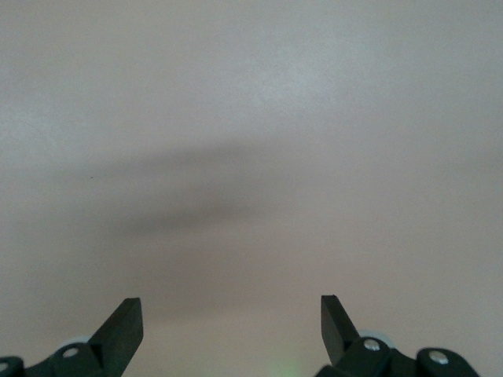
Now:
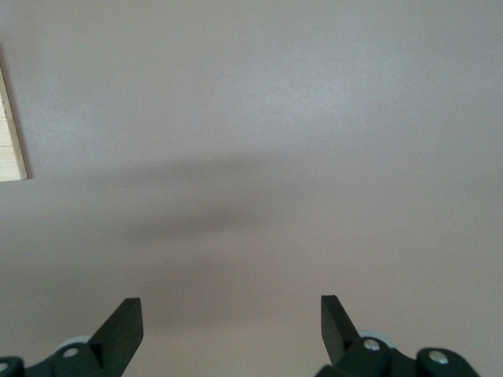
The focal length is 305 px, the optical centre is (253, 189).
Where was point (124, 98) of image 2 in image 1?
[82, 84]
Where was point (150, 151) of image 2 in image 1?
[114, 140]
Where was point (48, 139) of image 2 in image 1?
[3, 131]
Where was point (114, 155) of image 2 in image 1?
[76, 145]
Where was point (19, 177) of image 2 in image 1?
out of view
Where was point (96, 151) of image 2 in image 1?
[57, 142]
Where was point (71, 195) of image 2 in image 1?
[34, 190]
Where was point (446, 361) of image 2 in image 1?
on the gripper
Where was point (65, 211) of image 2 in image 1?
[29, 206]
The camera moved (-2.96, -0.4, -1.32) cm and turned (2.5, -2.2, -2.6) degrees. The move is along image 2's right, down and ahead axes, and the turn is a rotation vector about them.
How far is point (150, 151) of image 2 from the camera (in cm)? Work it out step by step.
In image 1: (114, 140)
Lens distortion: small
Without the rotation = (114, 140) rotated by (-2.5, 2.2, 2.6) degrees = (131, 148)
Shift in x = 131 − 150 = -19 px
Pixels from centre = 131 − 253 = -122 px
Depth = (focal length × move right − pixels from centre × move ahead) ÷ shift = (305 × (-2.96) − (-122) × (-1.32)) ÷ (-19) = (-902.8 − 161.04) ÷ (-19) = -1063.84 ÷ (-19) = 56.0 cm
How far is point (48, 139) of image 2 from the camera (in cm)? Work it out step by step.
In image 1: (3, 131)
Lens distortion: small
Without the rotation = (3, 131) rotated by (-2.5, 2.2, 2.6) degrees = (26, 136)
Shift in x = 26 − 48 = -22 px
Pixels from centre = 26 − 253 = -227 px
Depth = (focal length × move right − pixels from centre × move ahead) ÷ shift = (305 × (-2.96) − (-227) × (-1.32)) ÷ (-22) = (-902.8 − 299.64) ÷ (-22) = -1202.44 ÷ (-22) = 54.7 cm
